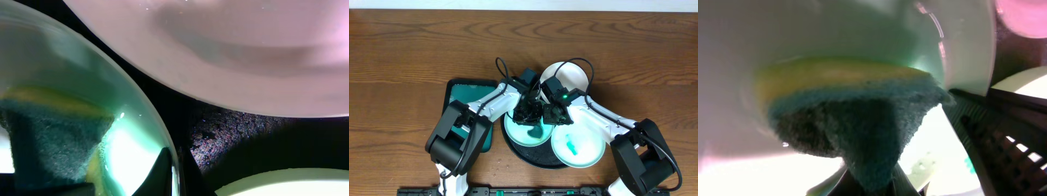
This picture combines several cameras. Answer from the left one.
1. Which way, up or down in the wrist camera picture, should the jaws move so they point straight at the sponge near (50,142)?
Up
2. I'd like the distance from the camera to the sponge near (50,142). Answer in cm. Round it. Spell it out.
Eight centimetres
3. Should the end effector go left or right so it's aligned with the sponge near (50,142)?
Left
